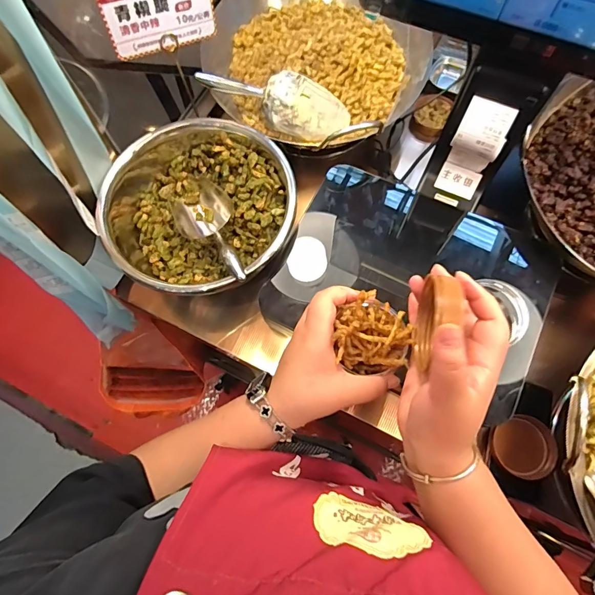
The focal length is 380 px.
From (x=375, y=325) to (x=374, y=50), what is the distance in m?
0.52

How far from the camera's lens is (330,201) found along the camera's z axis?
58.1 cm

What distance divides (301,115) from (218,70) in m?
0.21

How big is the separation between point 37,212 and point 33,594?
49.6 centimetres

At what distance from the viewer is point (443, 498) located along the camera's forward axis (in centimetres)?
29.6

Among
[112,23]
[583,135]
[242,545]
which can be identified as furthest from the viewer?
[583,135]

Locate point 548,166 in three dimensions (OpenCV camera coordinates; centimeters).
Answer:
(36.3, -19.0, 55.5)

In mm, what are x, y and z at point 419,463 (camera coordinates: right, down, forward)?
(98, 133, 307)

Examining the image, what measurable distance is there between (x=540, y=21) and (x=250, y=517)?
477 millimetres

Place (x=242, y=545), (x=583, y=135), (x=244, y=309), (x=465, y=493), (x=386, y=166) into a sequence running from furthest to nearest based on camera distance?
(x=244, y=309) > (x=386, y=166) > (x=583, y=135) > (x=465, y=493) > (x=242, y=545)

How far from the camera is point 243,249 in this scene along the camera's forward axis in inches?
23.41

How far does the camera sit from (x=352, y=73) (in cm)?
63.6

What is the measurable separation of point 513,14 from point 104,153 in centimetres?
51.6

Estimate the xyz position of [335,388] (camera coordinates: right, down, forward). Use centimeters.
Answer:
(3.4, 8.1, 34.2)

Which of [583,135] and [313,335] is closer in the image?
[313,335]

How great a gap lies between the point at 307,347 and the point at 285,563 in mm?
162

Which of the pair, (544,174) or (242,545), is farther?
(544,174)

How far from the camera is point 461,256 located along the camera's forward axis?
546 mm

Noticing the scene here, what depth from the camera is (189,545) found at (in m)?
0.23

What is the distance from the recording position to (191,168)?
0.64 meters

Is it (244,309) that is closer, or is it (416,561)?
(416,561)

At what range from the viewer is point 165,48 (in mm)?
538

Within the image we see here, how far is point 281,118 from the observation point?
609 millimetres
